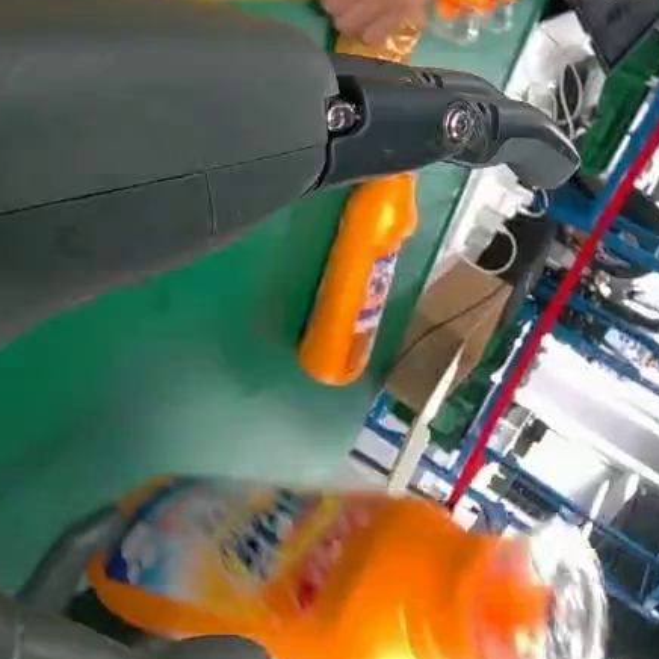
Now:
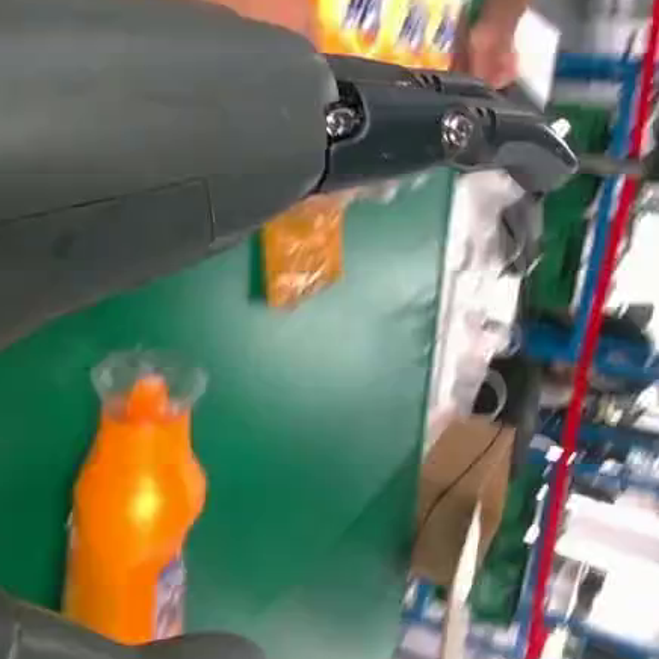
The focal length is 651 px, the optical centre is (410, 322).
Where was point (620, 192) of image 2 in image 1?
out of view
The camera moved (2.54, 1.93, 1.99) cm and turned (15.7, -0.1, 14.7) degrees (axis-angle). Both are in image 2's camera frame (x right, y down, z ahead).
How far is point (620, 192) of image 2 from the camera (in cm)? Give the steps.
Match in image 1: out of view, so can't triangulate
Depth by eye: about 209.0 cm
